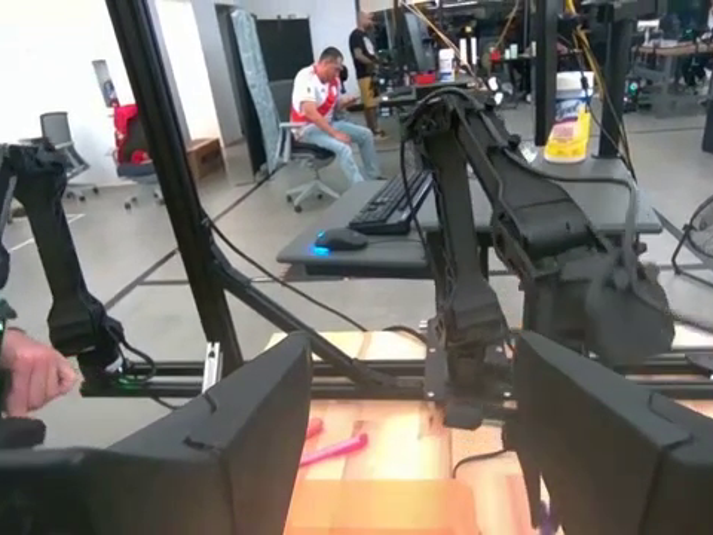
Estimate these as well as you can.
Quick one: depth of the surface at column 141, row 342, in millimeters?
2616
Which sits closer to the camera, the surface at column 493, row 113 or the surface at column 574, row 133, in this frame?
surface at column 493, row 113
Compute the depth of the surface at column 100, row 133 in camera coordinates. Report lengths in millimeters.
5039
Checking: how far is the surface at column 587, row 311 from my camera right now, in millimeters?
333
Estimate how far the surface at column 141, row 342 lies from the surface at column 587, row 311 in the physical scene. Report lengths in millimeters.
2663
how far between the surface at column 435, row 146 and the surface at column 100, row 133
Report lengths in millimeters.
5379
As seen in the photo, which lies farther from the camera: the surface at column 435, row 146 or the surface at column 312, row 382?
surface at column 312, row 382
